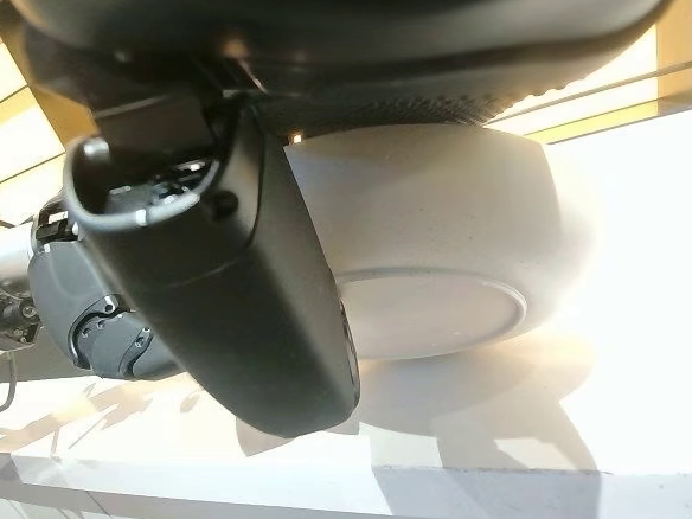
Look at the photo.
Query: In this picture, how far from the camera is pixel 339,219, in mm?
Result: Approximately 95 millimetres.
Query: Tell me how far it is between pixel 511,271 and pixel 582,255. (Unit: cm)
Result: Approximately 3.1 centimetres.
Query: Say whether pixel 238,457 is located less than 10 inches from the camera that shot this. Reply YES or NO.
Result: YES.
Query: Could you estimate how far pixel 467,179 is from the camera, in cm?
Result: Approximately 9.5 centimetres.
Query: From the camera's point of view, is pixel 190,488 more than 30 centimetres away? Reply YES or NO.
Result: NO.
